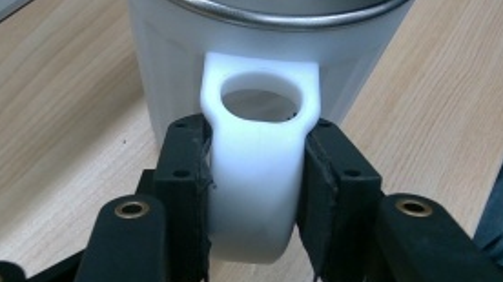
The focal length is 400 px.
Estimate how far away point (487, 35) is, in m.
0.235
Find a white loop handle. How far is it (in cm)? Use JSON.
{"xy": [257, 146], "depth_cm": 8.5}
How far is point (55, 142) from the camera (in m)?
0.183
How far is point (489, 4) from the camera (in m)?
0.250
